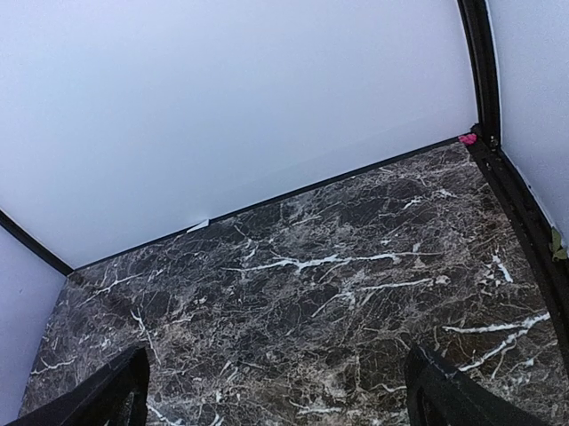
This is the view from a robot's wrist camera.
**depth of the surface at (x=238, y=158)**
20.2 in

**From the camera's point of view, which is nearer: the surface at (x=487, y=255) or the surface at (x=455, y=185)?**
The surface at (x=487, y=255)

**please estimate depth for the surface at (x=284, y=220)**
19.3 in

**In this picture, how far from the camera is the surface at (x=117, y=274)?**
25.6 in

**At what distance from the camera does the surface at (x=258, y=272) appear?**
17.5 in

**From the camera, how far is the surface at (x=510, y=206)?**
12.1 in

